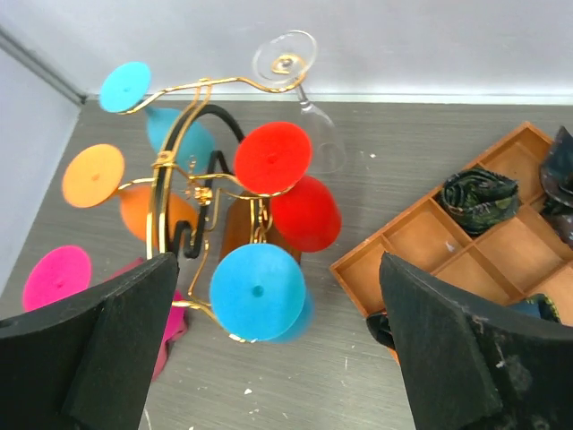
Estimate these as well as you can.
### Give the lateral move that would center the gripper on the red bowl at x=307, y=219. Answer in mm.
30 millimeters right

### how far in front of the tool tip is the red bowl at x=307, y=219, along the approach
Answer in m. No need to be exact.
0.16 meters

